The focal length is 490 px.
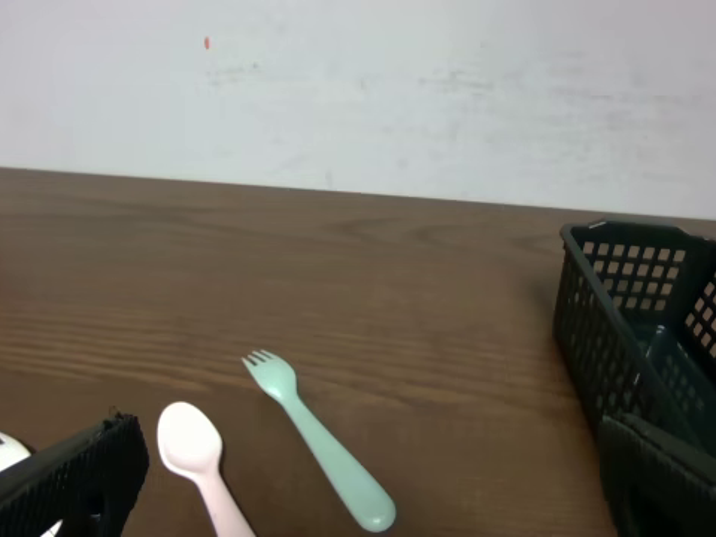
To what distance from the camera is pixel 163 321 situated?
1.255ft

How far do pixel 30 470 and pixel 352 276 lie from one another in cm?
38.6

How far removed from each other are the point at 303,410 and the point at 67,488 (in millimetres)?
240

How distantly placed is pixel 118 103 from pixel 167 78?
0.238 ft

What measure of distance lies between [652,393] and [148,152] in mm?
594

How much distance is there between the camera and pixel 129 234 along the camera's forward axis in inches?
19.63

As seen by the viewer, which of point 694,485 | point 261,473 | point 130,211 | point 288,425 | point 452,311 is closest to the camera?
point 694,485

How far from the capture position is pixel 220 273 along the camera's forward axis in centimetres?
44.6

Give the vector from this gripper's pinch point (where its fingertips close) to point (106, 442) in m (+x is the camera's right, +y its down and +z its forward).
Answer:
(-0.045, -0.003, -0.009)

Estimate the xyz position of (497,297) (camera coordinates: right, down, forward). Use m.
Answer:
(0.126, 0.026, 0.438)

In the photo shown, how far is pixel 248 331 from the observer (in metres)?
0.380

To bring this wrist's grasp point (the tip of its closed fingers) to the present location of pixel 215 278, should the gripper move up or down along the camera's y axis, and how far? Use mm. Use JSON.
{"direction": "up", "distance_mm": 25}

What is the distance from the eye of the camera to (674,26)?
501 millimetres

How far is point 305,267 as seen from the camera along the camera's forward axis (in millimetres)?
464

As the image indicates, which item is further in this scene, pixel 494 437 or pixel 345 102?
pixel 345 102

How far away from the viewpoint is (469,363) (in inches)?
14.24

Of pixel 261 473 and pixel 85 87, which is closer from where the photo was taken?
pixel 261 473

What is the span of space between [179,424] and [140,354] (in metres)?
0.084

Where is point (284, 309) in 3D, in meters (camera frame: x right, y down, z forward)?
(-0.062, 0.034, 0.407)

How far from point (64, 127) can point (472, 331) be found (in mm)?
547

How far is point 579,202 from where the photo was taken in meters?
0.614

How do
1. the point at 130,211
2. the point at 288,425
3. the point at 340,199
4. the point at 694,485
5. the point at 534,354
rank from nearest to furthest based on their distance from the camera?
the point at 694,485
the point at 288,425
the point at 534,354
the point at 130,211
the point at 340,199

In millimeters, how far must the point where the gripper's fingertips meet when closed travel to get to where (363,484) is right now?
190

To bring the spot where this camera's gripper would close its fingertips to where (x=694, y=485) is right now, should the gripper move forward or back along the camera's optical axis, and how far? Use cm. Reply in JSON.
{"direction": "back", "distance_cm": 2.9}

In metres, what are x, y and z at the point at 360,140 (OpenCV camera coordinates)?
(0.003, -0.154, 0.587)

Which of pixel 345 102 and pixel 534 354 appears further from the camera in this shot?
pixel 345 102

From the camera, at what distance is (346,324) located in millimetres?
394
